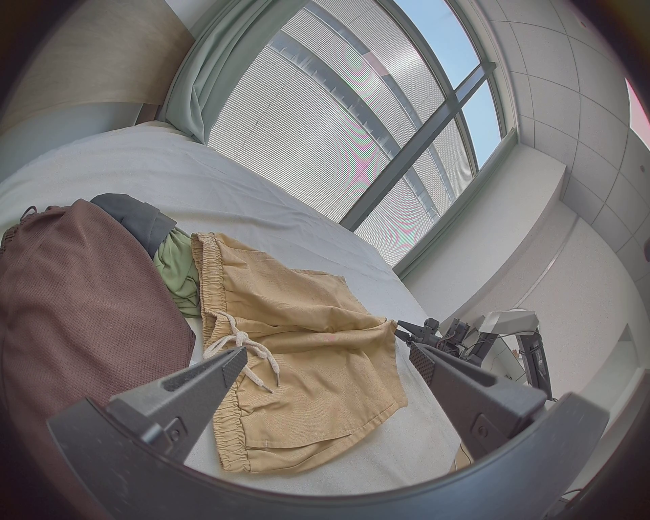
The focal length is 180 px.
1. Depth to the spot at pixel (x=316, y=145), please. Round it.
roughly 1.07 meters
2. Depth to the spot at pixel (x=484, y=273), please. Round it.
roughly 1.49 meters
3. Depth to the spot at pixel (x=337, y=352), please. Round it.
roughly 0.31 meters
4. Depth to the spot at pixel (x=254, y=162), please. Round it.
roughly 1.00 meters
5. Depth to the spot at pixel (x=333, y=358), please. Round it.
roughly 0.29 meters
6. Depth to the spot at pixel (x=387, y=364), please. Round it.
roughly 0.39 meters
